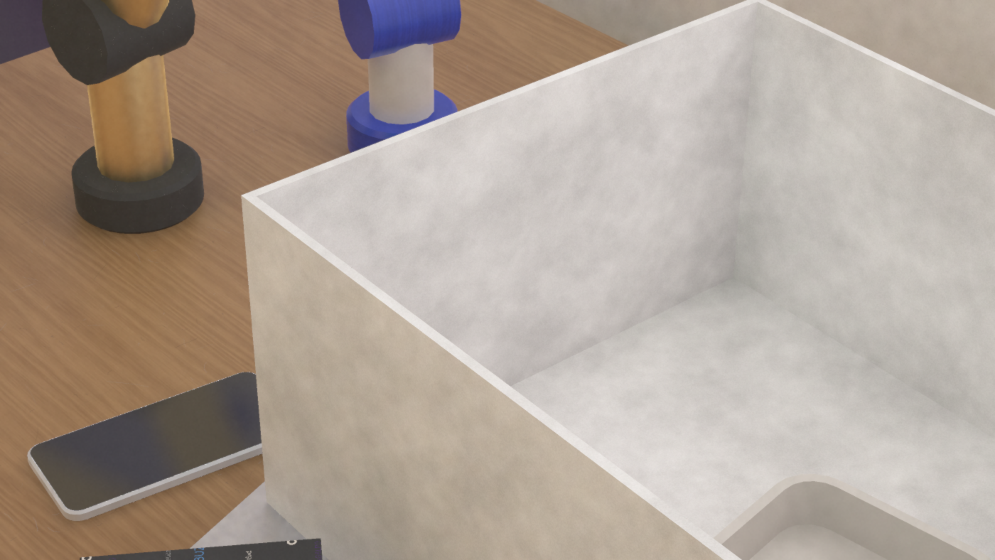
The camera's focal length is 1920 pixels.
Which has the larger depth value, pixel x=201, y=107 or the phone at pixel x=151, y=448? pixel x=201, y=107
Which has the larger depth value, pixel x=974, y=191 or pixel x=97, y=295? pixel x=97, y=295
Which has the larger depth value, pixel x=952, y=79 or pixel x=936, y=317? pixel x=952, y=79
